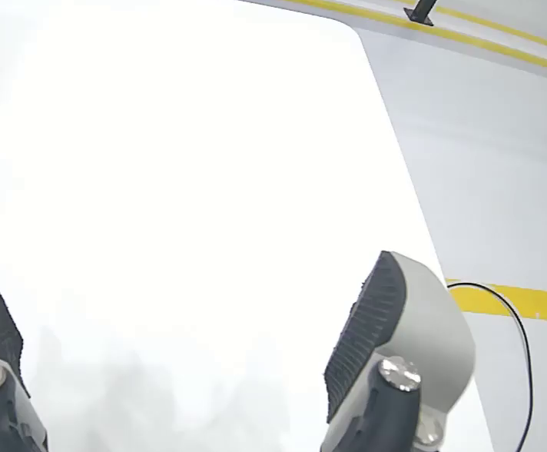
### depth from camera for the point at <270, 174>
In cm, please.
28.0 cm.

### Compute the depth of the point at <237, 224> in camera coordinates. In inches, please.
9.7 in.

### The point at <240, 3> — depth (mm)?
410 mm.

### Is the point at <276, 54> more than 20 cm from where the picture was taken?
Yes.

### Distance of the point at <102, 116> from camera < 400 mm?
Yes.

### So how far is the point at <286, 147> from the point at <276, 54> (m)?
0.128 m.

